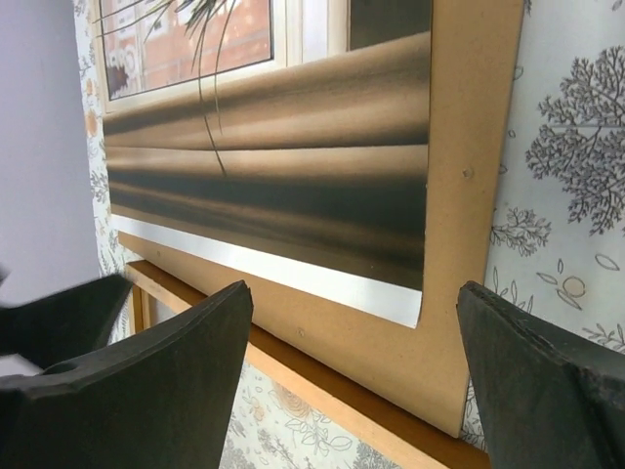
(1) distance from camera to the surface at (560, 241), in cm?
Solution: 14.3 cm.
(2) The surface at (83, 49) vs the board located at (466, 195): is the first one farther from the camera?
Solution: Yes.
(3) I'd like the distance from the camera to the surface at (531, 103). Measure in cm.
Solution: 14.4 cm.
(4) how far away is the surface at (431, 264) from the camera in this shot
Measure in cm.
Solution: 18.0 cm.
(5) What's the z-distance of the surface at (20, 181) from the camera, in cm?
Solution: 53.5 cm.
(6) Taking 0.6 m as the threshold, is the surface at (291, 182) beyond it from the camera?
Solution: No.
